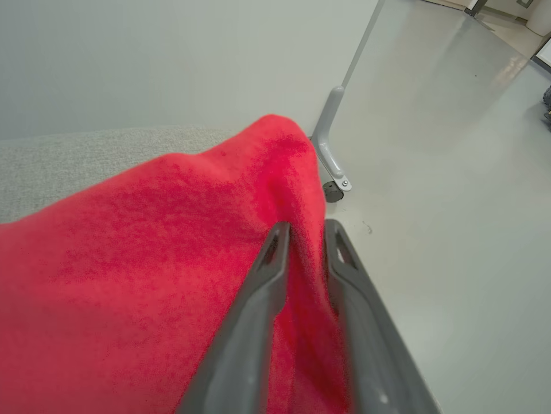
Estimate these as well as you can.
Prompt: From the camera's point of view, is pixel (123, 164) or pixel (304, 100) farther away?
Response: pixel (304, 100)

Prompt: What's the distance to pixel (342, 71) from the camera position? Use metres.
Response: 0.660 m

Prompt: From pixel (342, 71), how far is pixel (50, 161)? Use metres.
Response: 0.610 m

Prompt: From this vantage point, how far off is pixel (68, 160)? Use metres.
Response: 0.250 m

